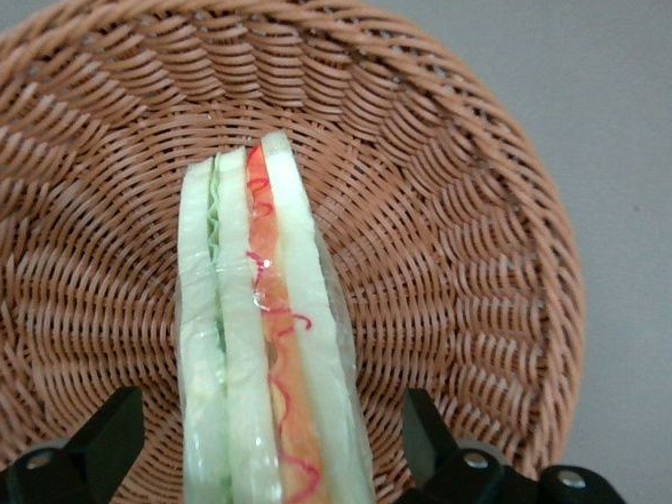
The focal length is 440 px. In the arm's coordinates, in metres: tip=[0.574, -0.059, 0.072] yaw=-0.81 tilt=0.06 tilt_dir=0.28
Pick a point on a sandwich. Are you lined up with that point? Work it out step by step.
Sandwich: at (266, 351)
Spot straight below the gripper: (276, 395)
Offset right in the picture: about -0.001 m
Offset up in the picture: about 0.027 m
Picture right, in the arm's axes = (cos(yaw), sin(yaw)) = (cos(-0.81), sin(-0.81)) = (0.689, -0.724)
Picture up, in the arm's axes = (-sin(yaw), cos(yaw)) = (0.724, 0.689)
Move = offset right * picture right + offset up * picture up = -0.001 * (0.689, -0.724) + 0.027 * (0.724, 0.689) = (0.019, 0.019) m
Target = tip + move = (0.574, -0.059) + (0.019, 0.019) = (0.593, -0.040) m
Distance to move = sqrt(0.019^2 + 0.019^2) = 0.027 m
Lined up (within 0.02 m)? 0.027 >= 0.02, so no
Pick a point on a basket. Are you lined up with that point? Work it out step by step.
Basket: at (455, 261)
Spot straight below the gripper: (276, 395)
Offset right in the picture: about 0.085 m
Offset up in the picture: about 0.042 m
Picture right, in the arm's axes = (cos(yaw), sin(yaw)) = (cos(-0.81), sin(-0.81)) = (0.689, -0.724)
Picture up, in the arm's axes = (-sin(yaw), cos(yaw)) = (0.724, 0.689)
Move = offset right * picture right + offset up * picture up = 0.085 * (0.689, -0.724) + 0.042 * (0.724, 0.689) = (0.089, -0.033) m
Target = tip + move = (0.574, -0.059) + (0.089, -0.033) = (0.663, -0.092) m
Distance to move = sqrt(0.089^2 + (-0.033)^2) = 0.095 m
Lined up (within 0.02 m)? 0.095 >= 0.02, so no
